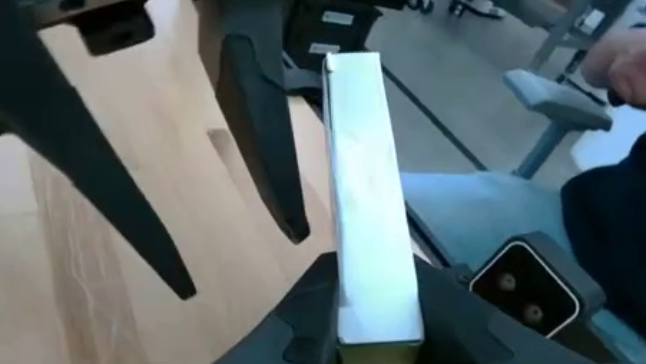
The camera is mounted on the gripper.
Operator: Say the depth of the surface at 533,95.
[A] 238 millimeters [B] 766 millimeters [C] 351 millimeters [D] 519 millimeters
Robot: [B] 766 millimeters
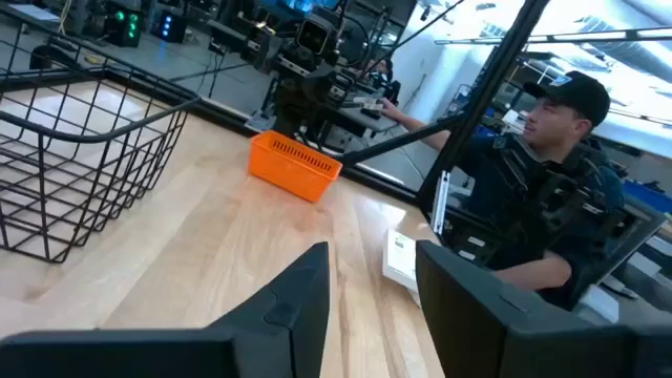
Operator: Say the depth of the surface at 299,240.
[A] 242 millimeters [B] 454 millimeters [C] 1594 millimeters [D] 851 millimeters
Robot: [B] 454 millimeters
